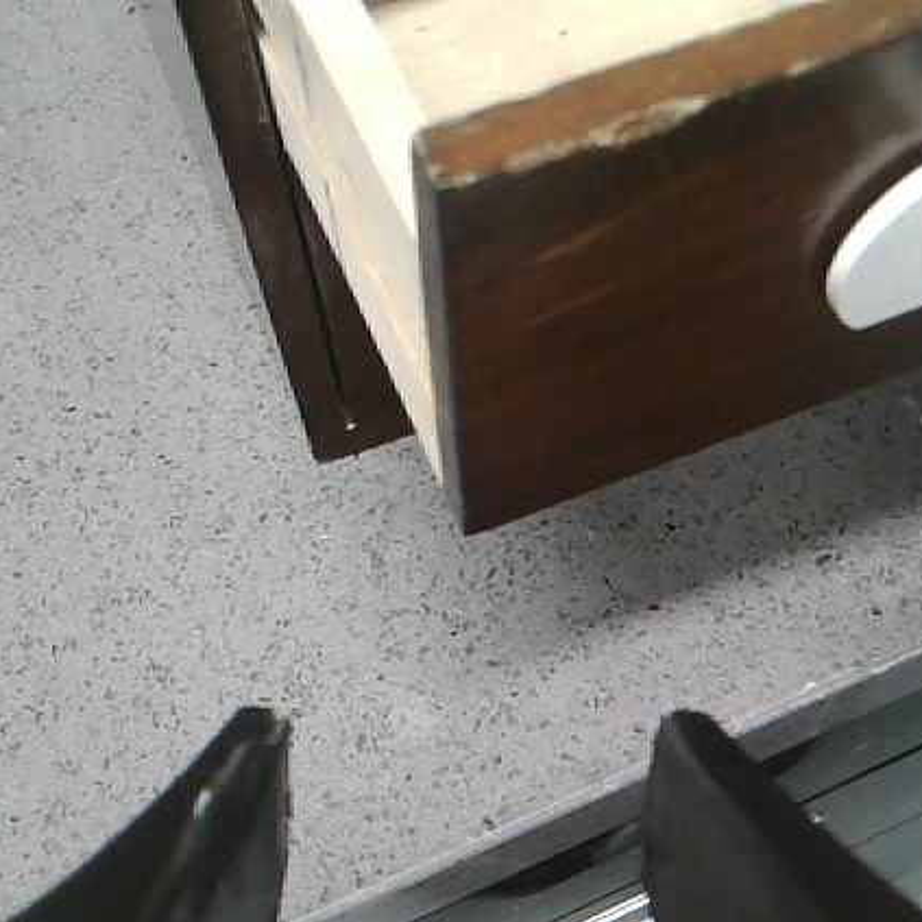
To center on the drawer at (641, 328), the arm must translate right.
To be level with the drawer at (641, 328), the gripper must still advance 41 millimeters.
